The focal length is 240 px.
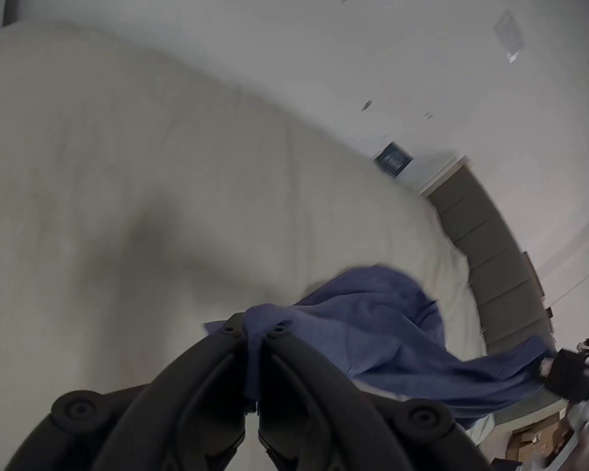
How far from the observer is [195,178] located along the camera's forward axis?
0.354m

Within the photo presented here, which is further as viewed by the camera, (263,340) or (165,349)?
(165,349)

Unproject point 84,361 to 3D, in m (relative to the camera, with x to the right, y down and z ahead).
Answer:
(-0.192, 0.129, 0.151)

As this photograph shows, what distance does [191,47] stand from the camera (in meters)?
0.603

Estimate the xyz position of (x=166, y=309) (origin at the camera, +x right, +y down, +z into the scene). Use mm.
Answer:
(-137, 84, 234)

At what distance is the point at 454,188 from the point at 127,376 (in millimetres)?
1316

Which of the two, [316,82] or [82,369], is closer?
[82,369]

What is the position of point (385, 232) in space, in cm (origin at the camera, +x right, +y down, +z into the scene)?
(25.2, -0.4, 65.0)

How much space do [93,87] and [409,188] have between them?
1.279m

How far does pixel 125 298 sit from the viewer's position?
209 mm

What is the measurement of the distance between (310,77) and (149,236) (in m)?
0.792

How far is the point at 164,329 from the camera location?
22.1cm

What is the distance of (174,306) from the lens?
9.46 inches

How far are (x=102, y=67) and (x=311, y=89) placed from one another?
696 millimetres

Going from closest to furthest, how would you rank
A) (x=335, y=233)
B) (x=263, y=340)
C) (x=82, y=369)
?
(x=263, y=340) < (x=82, y=369) < (x=335, y=233)

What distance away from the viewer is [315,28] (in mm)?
609

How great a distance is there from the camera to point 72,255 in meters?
0.187

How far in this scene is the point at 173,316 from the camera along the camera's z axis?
23.5 centimetres

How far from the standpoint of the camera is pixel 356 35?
0.632m

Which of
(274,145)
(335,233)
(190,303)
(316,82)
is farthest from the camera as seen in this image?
(316,82)

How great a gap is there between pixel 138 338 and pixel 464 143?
56.86 inches

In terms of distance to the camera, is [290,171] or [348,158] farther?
[348,158]

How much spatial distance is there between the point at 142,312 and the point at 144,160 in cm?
23.1
